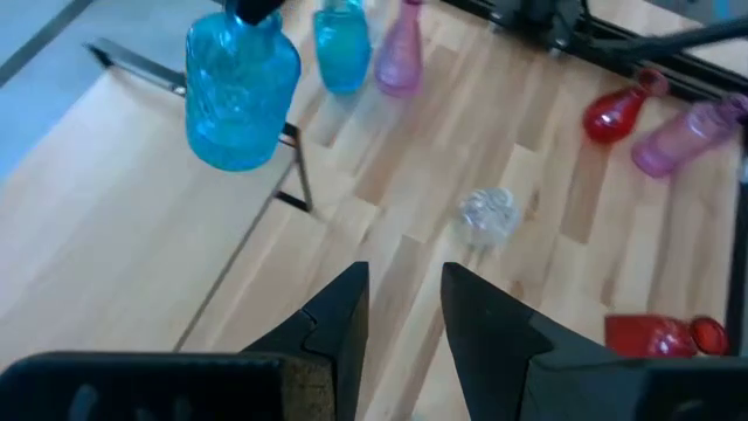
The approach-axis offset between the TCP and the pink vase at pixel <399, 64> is 44 centimetres.
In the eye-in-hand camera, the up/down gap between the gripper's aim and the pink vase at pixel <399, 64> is 7 centimetres up.
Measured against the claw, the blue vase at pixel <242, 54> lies left.
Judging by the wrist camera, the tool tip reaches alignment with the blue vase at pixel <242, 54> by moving up.
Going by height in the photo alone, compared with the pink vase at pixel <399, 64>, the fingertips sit lower.
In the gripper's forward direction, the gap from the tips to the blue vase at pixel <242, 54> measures 12 centimetres.
